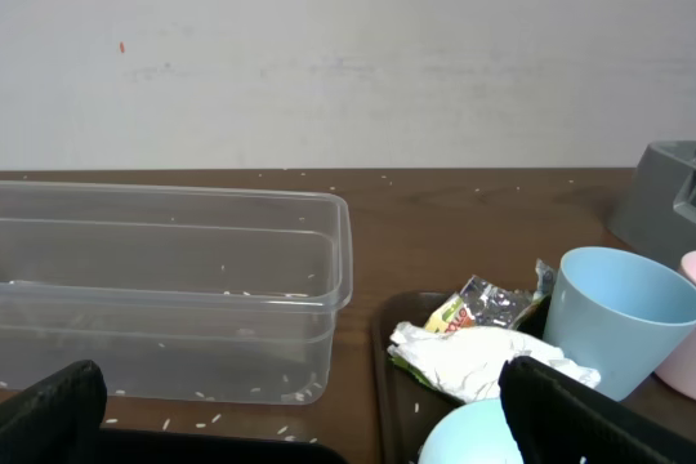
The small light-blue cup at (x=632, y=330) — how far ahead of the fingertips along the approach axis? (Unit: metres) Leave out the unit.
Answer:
0.114
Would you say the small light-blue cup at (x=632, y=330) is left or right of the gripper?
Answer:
right
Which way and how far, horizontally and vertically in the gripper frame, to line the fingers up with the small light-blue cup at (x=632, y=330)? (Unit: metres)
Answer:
right: 0.184 and down: 0.080
